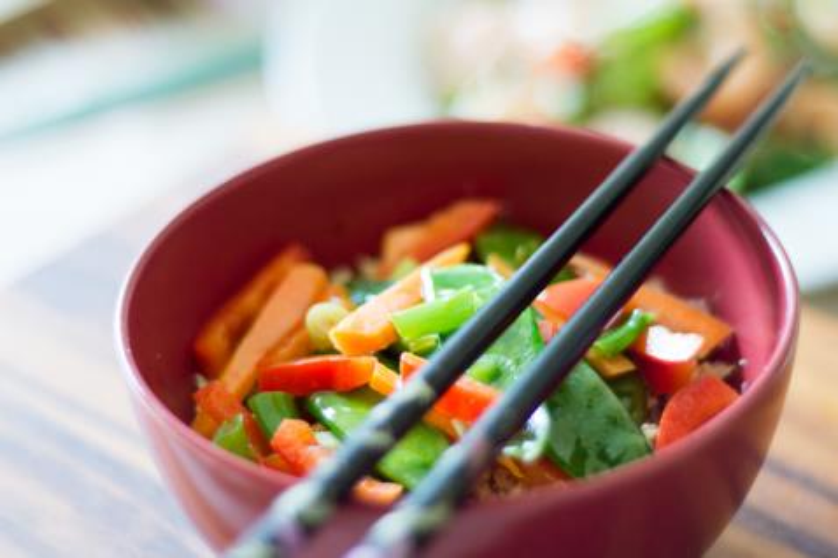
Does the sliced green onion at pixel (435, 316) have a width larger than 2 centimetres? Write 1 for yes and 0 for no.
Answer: 0
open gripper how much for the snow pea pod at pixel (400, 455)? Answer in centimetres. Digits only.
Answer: 1.4
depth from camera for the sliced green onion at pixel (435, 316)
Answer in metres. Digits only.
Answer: 0.363
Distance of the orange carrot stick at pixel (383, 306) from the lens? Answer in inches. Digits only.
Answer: 14.7
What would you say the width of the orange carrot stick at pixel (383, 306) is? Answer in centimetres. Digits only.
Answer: 1.0
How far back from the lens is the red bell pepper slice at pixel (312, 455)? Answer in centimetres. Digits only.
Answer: 34.1
